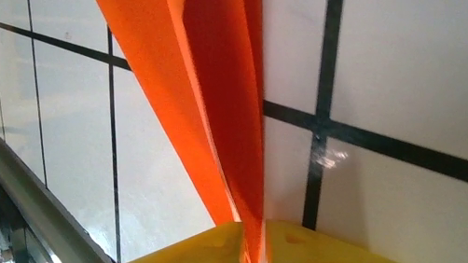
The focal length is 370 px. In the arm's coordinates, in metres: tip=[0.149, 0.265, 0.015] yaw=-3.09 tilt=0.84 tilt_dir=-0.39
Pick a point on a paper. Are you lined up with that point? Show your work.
Paper: at (199, 45)
Going straight down, the gripper lands at: (265, 235)
Error right in the image ≈ -0.018 m
Error up in the image ≈ 0.050 m
Image right, in the arm's axes = (cos(yaw), sin(yaw)) = (cos(-3.09), sin(-3.09)) = (-0.999, -0.052)
Image up, in the arm's axes = (-sin(yaw), cos(yaw)) = (0.052, -0.999)
Move = error right × image right + error up × image up = -0.018 × (-0.999, -0.052) + 0.050 × (0.052, -0.999) = (0.021, -0.049) m
Goal = tip + move = (0.149, 0.265) + (0.021, -0.049) = (0.170, 0.216) m
Distance to move = √(0.021² + (-0.049)²) = 0.053 m
Lined up (within 0.02 m)? 0.053 ≥ 0.02, so no
